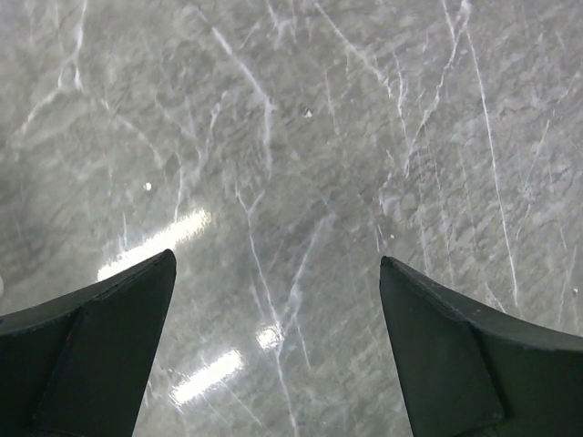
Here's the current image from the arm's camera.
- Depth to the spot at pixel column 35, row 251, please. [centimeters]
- Somewhere near 32.6 cm.
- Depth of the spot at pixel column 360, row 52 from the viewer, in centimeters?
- Roughly 38.5 cm from the viewpoint.
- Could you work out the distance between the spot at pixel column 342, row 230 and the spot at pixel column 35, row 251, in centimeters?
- ~29.5 cm
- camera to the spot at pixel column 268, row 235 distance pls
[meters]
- Roughly 0.363 m from the viewpoint.
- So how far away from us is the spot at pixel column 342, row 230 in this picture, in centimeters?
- Around 37.6 cm.
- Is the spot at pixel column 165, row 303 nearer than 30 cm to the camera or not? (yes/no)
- Yes
